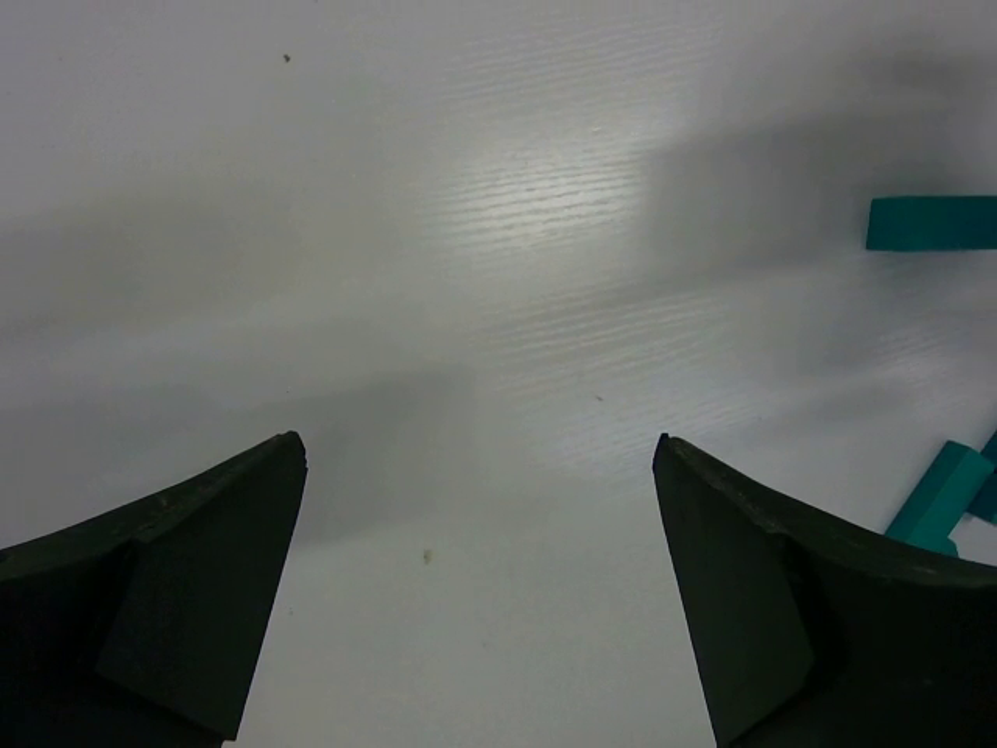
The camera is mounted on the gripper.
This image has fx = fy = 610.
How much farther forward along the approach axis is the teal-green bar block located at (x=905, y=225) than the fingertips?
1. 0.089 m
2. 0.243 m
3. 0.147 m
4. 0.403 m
3.
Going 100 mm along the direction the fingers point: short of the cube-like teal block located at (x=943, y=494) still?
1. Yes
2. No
2.
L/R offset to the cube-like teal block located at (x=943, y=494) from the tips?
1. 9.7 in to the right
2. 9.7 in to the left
1.
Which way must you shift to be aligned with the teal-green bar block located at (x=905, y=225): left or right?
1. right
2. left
1.
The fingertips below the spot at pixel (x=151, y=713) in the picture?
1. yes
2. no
2.
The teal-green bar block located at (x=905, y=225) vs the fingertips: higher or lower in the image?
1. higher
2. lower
1.
